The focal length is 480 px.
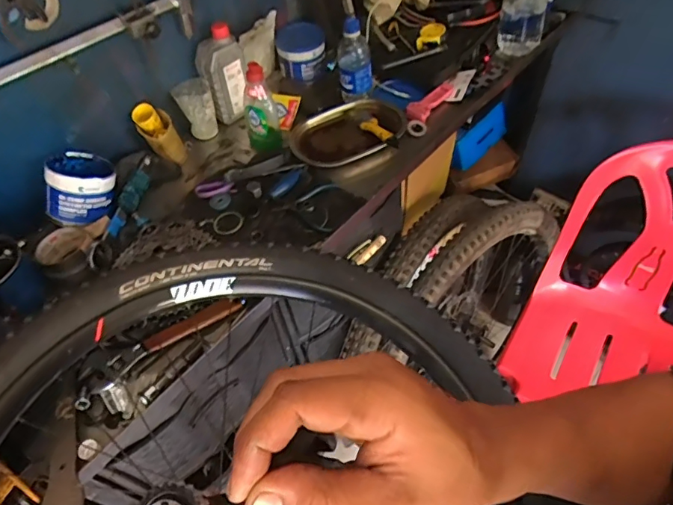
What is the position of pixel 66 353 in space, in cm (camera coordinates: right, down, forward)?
(-32.2, 12.1, 57.7)

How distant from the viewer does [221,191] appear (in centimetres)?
85.9

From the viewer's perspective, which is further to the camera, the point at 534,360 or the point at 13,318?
the point at 534,360

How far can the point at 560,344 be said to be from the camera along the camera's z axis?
110.8cm

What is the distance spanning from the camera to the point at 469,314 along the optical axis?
1.226 m

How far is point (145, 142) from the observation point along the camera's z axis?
2.906 ft

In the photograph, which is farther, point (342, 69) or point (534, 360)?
point (534, 360)

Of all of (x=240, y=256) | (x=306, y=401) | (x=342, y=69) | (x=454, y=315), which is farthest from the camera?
(x=454, y=315)

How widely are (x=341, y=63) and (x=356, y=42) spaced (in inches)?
2.51

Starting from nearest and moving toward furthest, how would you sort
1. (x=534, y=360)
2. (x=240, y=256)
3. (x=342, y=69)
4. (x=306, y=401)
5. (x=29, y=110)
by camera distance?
1. (x=306, y=401)
2. (x=240, y=256)
3. (x=29, y=110)
4. (x=342, y=69)
5. (x=534, y=360)

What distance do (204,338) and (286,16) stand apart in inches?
28.68

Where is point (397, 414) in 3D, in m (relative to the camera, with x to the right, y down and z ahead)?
(0.026, 0.069, 0.207)

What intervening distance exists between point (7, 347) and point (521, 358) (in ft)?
3.139

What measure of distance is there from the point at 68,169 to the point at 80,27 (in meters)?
0.225

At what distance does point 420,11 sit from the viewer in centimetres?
109.9

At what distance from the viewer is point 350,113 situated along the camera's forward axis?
979mm

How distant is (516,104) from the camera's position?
1266 mm

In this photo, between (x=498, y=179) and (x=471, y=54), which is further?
(x=498, y=179)

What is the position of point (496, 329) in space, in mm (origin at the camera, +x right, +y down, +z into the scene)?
(440, 213, 1332)

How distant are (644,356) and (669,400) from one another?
2.845 feet

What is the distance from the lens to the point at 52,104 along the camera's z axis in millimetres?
753

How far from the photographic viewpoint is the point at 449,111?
99.3cm

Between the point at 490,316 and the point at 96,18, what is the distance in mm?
1281
